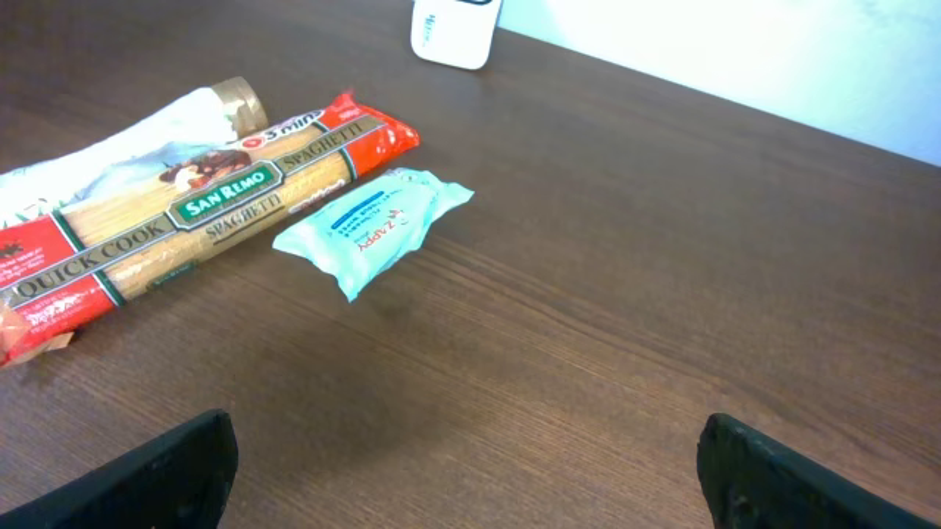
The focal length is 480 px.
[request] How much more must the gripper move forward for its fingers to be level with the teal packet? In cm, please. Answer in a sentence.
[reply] The approach depth from the fingertips to the teal packet is about 23.3 cm.
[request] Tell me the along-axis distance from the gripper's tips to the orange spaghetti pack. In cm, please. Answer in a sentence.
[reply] In the pointing direction, the distance still to close between the jaws and the orange spaghetti pack is 19.2 cm.
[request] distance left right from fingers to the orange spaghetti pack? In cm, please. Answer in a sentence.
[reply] The TCP must translate sideways to align with the orange spaghetti pack, by 22.8 cm to the left.
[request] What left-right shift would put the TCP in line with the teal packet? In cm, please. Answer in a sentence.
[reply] The side offset from the fingertips to the teal packet works out to 6.8 cm to the left.
